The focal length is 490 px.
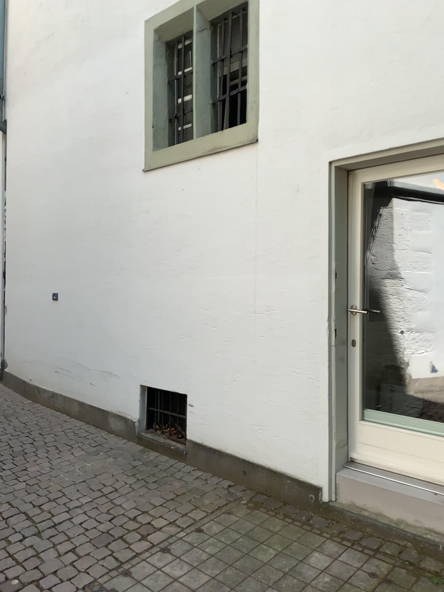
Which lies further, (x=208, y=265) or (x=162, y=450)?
(x=162, y=450)

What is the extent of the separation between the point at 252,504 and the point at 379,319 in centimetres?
174

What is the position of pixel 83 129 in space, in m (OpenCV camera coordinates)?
(-1.40, -1.65, 4.94)

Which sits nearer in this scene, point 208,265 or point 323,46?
point 323,46

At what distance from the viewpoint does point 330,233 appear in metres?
3.03

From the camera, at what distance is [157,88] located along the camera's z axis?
14.1ft

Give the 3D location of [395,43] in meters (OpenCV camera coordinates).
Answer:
(0.94, -1.36, 2.67)

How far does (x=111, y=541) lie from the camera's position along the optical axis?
278cm

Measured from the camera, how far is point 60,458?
393 cm

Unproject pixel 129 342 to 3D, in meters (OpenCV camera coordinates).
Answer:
(-0.82, 0.42, 4.34)

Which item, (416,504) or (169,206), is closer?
(416,504)

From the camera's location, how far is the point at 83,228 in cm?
490

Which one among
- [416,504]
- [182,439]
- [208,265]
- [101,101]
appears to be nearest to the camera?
[416,504]

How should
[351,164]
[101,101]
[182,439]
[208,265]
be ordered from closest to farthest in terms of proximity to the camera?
[351,164], [208,265], [182,439], [101,101]

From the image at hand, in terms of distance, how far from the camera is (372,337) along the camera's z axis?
3.94 metres

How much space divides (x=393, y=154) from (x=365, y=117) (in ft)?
0.93

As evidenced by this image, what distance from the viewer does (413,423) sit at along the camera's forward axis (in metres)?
2.89

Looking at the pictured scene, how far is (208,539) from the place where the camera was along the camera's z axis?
275 cm

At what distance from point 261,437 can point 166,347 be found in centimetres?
112

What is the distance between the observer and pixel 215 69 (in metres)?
3.84

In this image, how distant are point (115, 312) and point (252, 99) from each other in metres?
2.20

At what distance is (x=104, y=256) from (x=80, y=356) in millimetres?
1047

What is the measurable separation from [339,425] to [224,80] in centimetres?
268
